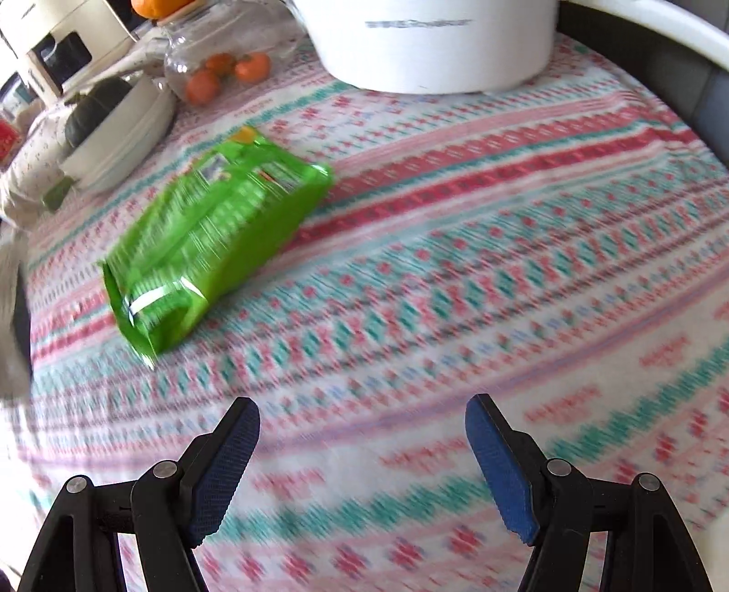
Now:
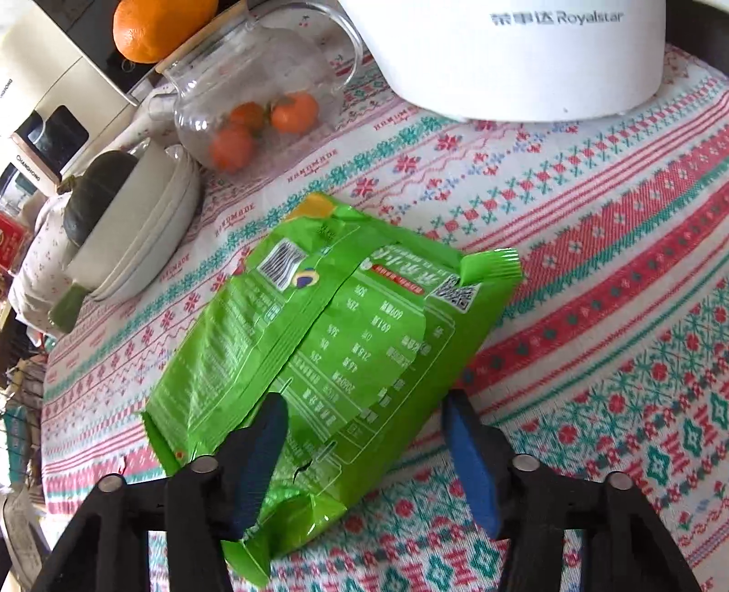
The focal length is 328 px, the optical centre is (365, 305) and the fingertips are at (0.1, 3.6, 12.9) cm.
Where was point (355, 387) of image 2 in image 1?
[228, 233]
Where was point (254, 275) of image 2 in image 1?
[195, 174]
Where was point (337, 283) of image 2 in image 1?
[238, 179]
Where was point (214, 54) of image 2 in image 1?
[201, 19]
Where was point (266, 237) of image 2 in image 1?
[209, 152]
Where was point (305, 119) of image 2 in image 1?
[258, 73]
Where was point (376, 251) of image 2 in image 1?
[265, 163]
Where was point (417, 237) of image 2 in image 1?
[295, 159]
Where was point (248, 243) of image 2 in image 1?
[197, 155]
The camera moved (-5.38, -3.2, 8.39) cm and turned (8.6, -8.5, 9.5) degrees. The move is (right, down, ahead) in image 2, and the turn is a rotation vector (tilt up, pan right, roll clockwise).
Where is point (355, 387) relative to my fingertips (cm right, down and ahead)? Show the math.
Match in image 1: (228, 233)
Lens distortion: too large to triangulate
Depth ≈ 11.1 cm
Right of the camera = (x - centre x) * depth / focal length = (355 - 365) * 11.1 / 328 = -0.3 cm
Down from the camera = (y - centre y) * depth / focal length = (387 - 305) * 11.1 / 328 = 2.8 cm
From the fingertips = (right, down, depth) - fingertips = (-0.3, 2.8, 11.1) - (0.1, 3.6, 12.9) = (-0.4, -0.8, -1.8) cm
If I closed now, would that point be between the fingertips? maybe
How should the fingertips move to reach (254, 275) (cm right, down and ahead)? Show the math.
Match in image 1: (195, 174)
Lens distortion: too large to triangulate
Depth ≈ 16.6 cm
Right of the camera ≈ -5.8 cm
Down from the camera ≈ -1.6 cm
From the fingertips = (right, down, depth) - fingertips = (-5.8, -1.6, 16.6) - (0.1, 3.6, 12.9) = (-5.9, -5.2, 3.7) cm
If I closed now, would that point be between the fingertips? no
